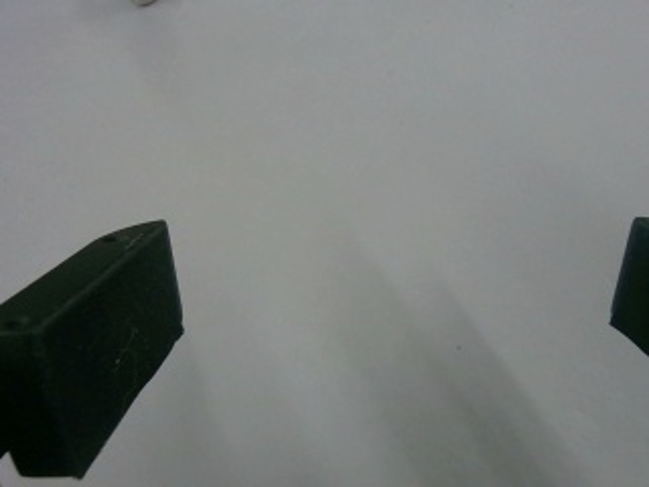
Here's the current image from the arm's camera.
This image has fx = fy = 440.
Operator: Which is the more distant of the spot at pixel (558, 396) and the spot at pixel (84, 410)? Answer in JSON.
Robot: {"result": "spot at pixel (558, 396)"}
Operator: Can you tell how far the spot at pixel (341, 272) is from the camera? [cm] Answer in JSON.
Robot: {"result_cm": 16}
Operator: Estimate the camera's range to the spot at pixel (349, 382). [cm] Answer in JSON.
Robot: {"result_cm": 14}
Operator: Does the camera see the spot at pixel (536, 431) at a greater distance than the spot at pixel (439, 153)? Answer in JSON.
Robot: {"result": false}
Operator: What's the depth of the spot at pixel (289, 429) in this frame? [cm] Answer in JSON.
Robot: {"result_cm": 14}
